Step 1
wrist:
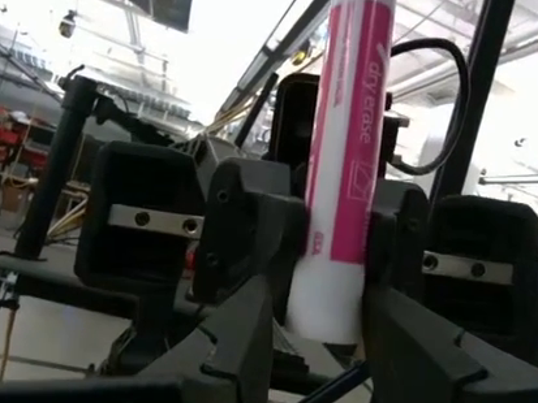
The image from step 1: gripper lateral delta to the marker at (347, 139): Right 0.5 cm.
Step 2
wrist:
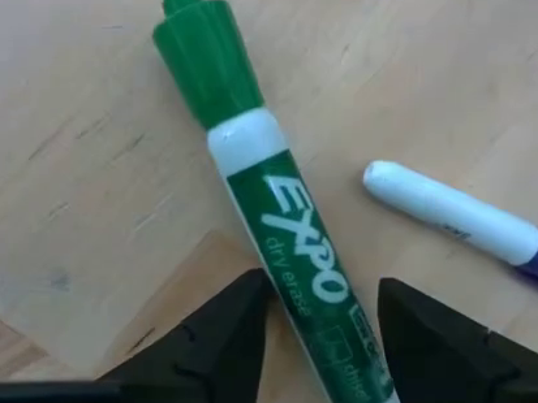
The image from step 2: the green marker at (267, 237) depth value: 9.0 cm.
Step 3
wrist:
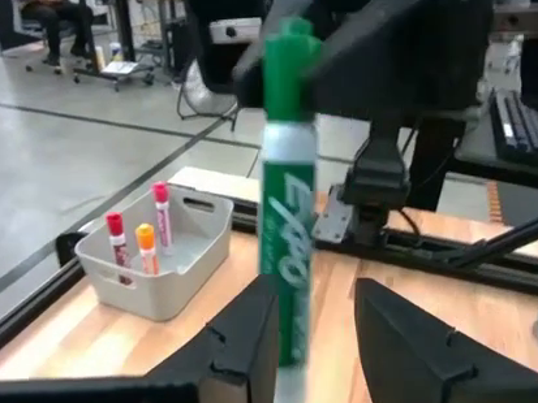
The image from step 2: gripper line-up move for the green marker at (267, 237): Left 1.3 cm, then up 2.1 cm.
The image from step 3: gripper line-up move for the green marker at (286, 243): Left 0.9 cm, then up 0.8 cm.
